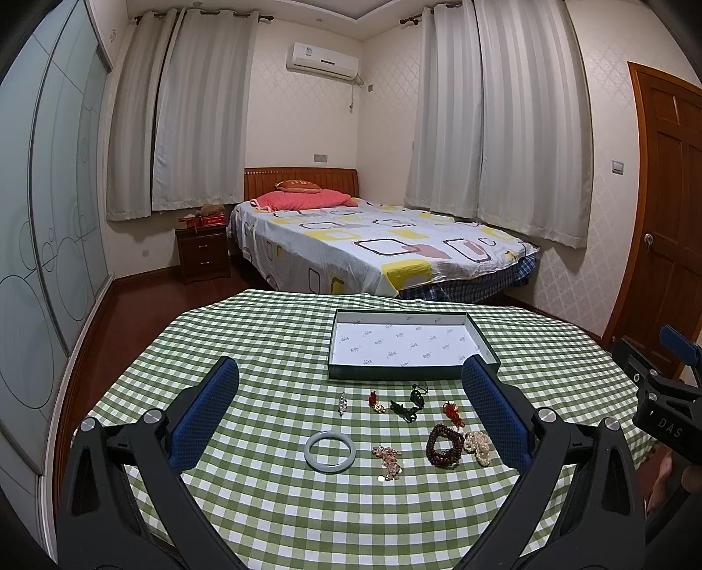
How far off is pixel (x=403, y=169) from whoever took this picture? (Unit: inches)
100.6 inches
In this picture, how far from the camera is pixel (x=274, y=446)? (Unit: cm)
31.7 centimetres
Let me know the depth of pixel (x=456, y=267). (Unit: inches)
41.1 inches
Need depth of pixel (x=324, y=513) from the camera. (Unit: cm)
22.7 centimetres
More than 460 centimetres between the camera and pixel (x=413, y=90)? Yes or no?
No
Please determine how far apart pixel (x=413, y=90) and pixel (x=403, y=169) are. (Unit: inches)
34.7 inches
